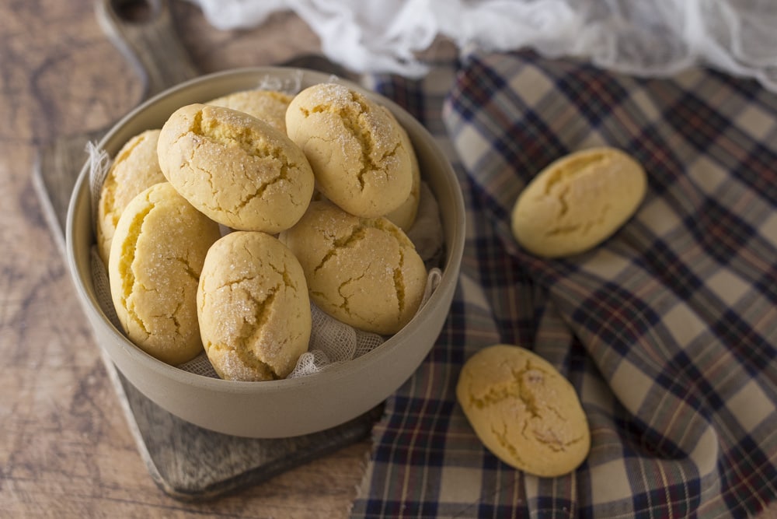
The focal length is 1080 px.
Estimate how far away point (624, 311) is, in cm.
57.9
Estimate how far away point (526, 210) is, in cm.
59.6
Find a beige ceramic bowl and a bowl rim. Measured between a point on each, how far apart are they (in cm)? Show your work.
Beige ceramic bowl: at (283, 394), depth ≈ 45.3 cm
Bowl rim: at (277, 383), depth ≈ 44.6 cm
Offset across the image ≈ 0.6 cm
Depth offset = 45.3 - 44.6 = 0.7 cm
Total distance = √(offset across the image² + depth offset²) = √(0.6² + 0.7²) = 0.9 cm
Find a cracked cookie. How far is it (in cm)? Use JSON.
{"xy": [159, 272], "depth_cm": 45.0}
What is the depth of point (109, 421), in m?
0.539
